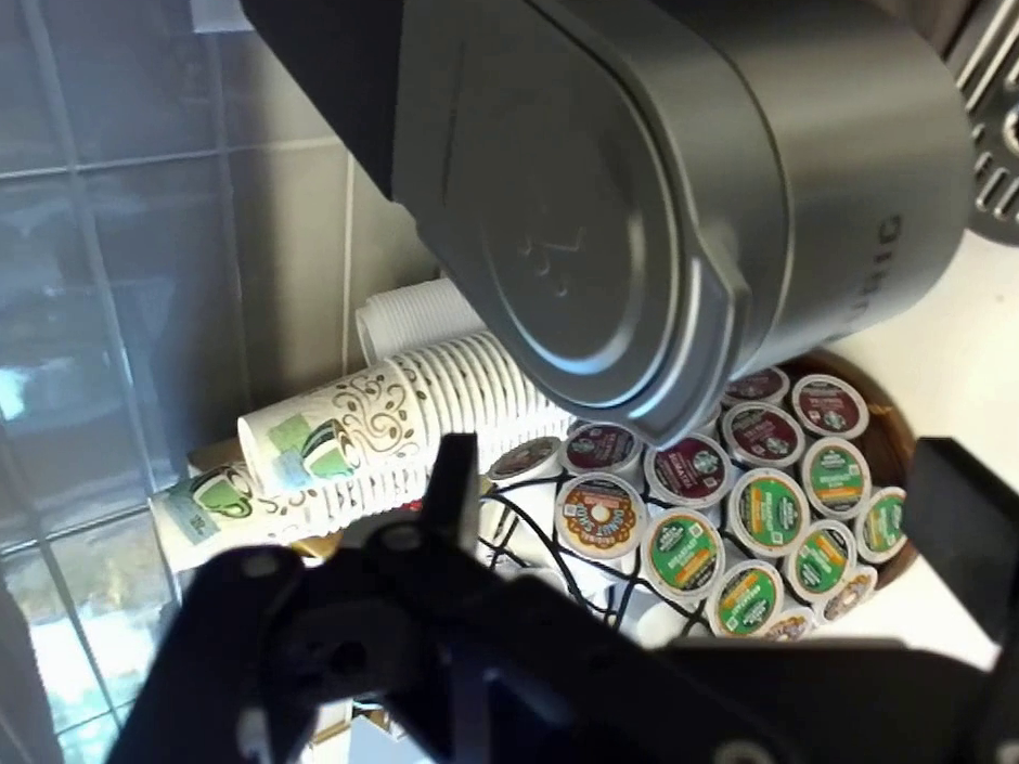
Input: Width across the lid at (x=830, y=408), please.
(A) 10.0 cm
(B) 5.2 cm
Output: (B) 5.2 cm
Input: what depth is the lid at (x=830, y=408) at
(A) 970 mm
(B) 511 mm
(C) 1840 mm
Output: (B) 511 mm
